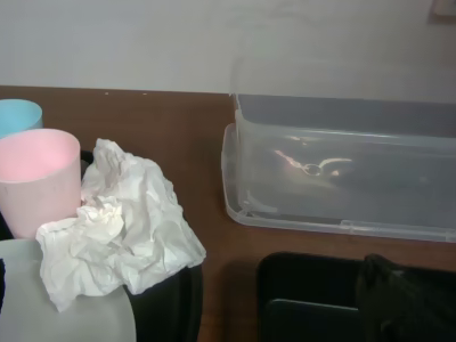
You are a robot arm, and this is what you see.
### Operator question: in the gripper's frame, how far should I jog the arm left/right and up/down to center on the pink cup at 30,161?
Left: 0.132 metres; down: 0.086 metres

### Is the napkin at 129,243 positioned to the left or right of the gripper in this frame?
Left

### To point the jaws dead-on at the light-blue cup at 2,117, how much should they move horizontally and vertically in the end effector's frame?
Left: 0.180 metres; down: 0.068 metres

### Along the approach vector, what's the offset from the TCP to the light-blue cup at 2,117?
Around 0.274 metres

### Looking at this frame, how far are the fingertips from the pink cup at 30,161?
Around 0.267 metres

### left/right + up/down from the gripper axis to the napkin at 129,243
Left: 0.036 metres; down: 0.108 metres

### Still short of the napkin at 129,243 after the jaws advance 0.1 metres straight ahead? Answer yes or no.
Yes

